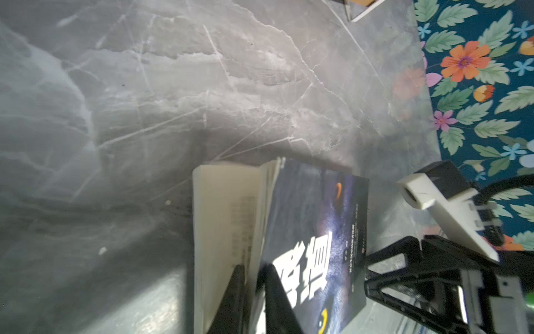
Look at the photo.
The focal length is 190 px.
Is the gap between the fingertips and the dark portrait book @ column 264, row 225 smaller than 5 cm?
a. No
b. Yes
b
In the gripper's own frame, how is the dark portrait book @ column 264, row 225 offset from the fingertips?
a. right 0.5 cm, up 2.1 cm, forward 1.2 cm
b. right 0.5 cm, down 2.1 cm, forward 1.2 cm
a
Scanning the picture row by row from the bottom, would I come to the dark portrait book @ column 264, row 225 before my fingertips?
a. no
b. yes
a
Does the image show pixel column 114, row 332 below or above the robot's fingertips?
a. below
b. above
a
